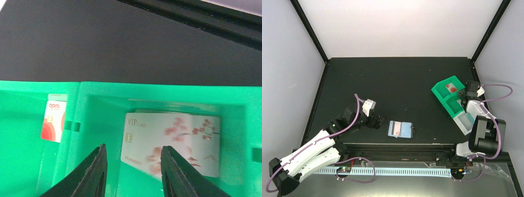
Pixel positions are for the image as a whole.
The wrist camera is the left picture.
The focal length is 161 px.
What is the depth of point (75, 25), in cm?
25.6
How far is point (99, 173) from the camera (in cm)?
8.3
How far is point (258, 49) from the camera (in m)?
0.160
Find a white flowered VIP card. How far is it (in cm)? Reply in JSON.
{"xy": [172, 140], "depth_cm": 16.1}
